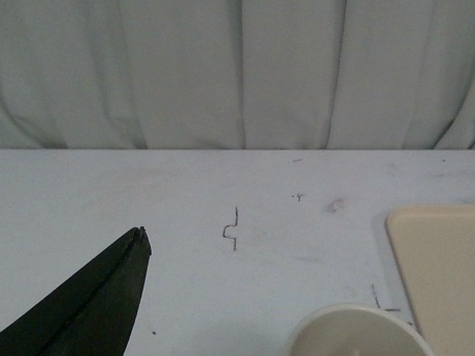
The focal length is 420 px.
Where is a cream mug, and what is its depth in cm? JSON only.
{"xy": [361, 350], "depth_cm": 30.4}
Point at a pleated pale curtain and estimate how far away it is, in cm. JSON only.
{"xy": [272, 14], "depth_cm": 47.8}
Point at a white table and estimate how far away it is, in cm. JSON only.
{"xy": [97, 201], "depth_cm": 51.4}
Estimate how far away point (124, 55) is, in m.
0.515
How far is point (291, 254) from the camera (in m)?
0.440
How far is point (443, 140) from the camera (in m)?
0.605
